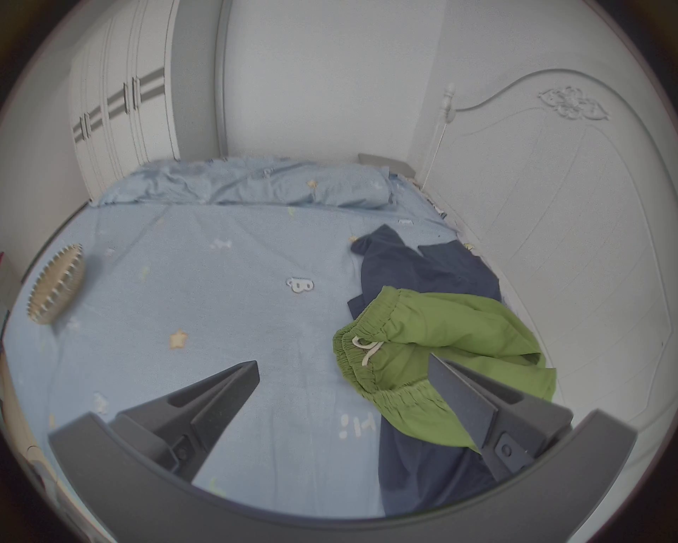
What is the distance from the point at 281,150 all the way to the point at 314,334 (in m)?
1.542

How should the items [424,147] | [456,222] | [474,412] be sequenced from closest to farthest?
[474,412], [456,222], [424,147]

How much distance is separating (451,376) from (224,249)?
1.482 ft

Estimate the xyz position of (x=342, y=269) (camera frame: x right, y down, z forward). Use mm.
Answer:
(9, -5, 386)

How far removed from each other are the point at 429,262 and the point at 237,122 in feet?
5.580

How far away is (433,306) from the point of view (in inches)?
9.65

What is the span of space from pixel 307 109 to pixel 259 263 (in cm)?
138.4

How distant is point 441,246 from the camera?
0.512m

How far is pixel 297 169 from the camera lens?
0.624m

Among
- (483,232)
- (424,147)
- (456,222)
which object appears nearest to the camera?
(483,232)

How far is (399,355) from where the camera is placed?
0.778ft

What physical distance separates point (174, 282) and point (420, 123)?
65.25 inches

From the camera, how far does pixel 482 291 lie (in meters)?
0.380

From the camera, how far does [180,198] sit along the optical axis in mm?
504

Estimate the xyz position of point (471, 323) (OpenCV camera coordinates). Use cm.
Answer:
(20.4, 7.9, 23.5)

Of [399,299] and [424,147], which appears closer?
[399,299]

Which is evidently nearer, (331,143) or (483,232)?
(483,232)

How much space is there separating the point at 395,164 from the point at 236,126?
51.53 inches

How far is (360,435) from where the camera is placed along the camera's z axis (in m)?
0.187

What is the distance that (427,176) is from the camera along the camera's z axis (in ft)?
2.848

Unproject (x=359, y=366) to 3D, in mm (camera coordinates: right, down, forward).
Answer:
(29, 127, 228)

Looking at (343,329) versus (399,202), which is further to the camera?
(399,202)

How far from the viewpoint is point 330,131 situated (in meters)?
1.193
